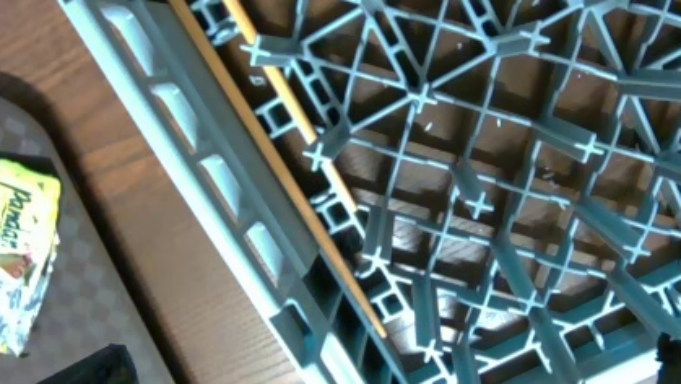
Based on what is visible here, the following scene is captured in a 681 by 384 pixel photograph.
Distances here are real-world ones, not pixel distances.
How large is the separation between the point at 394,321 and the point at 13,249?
256mm

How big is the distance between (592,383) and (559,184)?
0.412 feet

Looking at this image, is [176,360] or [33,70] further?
[176,360]

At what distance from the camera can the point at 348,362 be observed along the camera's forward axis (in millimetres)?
285

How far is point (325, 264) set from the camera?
1.056ft

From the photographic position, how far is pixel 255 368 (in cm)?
37.3

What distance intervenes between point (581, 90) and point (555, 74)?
22 mm

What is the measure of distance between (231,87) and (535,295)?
210 mm

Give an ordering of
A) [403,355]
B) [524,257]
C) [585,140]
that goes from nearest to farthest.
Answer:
1. [585,140]
2. [524,257]
3. [403,355]

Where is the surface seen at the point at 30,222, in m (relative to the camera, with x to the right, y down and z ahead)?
(-0.200, 0.020, 0.358)

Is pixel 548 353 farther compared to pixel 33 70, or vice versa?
pixel 33 70

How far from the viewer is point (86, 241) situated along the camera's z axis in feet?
1.18

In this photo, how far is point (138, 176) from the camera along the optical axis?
1.142ft

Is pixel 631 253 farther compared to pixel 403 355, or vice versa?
pixel 403 355

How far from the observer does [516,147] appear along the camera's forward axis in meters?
0.31

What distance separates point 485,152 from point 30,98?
0.28 m

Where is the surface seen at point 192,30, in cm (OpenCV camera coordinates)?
(-8.1, -9.0, 30.1)

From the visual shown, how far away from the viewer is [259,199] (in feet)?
0.92

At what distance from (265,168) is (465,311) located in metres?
0.16

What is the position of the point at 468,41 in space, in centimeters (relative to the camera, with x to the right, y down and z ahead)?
(7.3, -8.5, 29.3)

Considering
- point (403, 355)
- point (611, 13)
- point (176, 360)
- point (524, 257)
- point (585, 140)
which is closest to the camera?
point (585, 140)

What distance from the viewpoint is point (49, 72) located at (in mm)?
338

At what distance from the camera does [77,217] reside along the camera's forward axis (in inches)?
13.95
